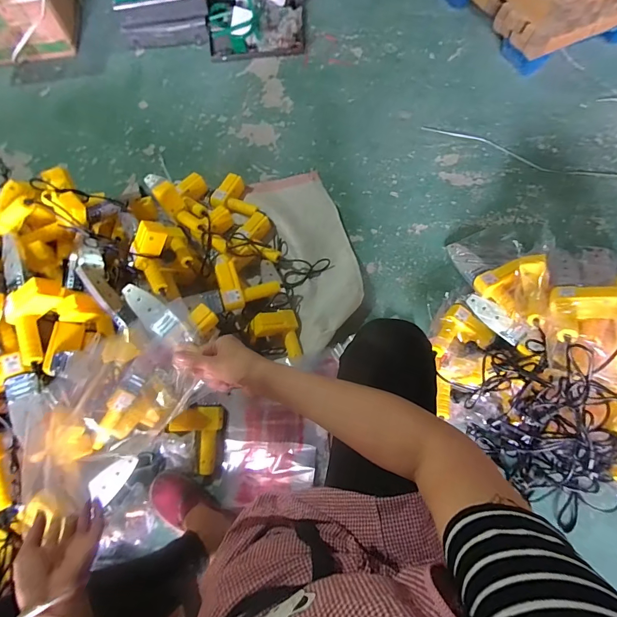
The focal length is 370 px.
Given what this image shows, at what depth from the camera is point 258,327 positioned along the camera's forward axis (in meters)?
0.905

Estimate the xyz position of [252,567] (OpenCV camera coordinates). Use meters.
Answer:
(-0.068, 0.316, 0.448)

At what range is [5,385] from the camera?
0.772 meters

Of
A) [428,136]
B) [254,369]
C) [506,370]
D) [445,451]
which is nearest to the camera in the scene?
[445,451]

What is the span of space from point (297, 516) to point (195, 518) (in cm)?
35.4

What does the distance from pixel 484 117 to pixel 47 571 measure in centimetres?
155.3

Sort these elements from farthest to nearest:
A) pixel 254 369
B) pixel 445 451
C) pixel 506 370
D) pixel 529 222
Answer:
pixel 529 222
pixel 506 370
pixel 254 369
pixel 445 451

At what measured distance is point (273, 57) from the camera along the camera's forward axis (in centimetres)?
139.3

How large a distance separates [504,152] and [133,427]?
1338mm

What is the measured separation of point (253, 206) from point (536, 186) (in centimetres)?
87.4

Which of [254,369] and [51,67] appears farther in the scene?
[51,67]

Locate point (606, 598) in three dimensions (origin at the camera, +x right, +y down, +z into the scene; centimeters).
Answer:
(16.0, 15.6, 19.8)

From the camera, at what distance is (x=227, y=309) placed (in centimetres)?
89.4

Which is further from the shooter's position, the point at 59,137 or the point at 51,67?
the point at 51,67

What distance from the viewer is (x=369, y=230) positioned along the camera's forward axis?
1.093 metres

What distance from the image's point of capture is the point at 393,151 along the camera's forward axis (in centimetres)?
120.3

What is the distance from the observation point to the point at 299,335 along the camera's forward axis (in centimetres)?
94.5

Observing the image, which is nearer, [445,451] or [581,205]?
[445,451]

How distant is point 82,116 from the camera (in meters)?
1.298

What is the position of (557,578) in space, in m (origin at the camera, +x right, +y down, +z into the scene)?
(0.144, 0.156, 0.212)

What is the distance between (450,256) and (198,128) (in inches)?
37.92

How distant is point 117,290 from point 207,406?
35.3 centimetres

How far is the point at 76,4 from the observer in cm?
152.2
